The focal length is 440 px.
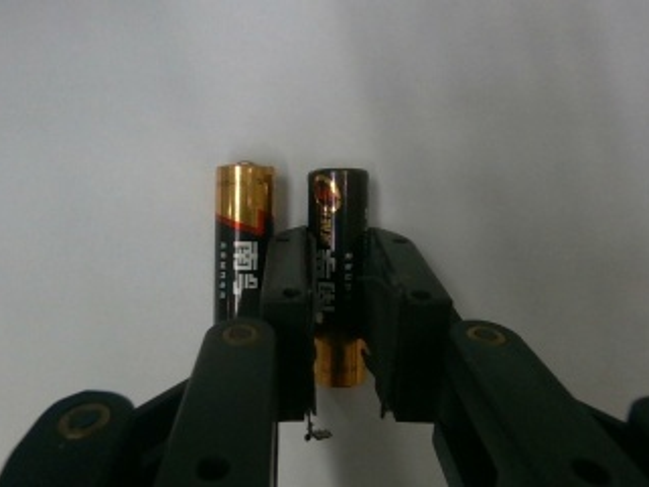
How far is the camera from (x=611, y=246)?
114 millimetres

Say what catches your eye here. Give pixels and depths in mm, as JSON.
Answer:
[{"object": "black-and-gold battery", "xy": [337, 207], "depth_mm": 87}]

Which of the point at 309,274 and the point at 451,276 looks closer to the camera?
the point at 309,274

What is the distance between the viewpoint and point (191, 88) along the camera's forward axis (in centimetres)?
11.1

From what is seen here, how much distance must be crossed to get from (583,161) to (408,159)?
1.68 inches

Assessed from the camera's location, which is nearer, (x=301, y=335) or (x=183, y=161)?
(x=301, y=335)

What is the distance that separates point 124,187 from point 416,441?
100 mm

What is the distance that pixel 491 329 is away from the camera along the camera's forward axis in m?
0.071

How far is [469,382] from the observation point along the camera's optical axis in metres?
0.063

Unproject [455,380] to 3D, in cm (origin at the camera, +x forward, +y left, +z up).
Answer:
(6.7, -1.9, -2.0)

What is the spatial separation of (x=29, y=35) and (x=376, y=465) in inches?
5.72

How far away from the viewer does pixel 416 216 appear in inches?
4.45

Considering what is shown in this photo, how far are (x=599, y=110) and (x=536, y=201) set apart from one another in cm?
2.7

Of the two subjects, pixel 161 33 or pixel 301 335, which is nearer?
pixel 301 335

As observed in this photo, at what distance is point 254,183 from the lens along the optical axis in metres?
0.100

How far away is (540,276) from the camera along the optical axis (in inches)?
4.48

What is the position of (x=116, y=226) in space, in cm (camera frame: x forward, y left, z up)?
(11.2, 5.5, 0.5)

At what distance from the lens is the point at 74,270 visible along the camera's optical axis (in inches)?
4.42
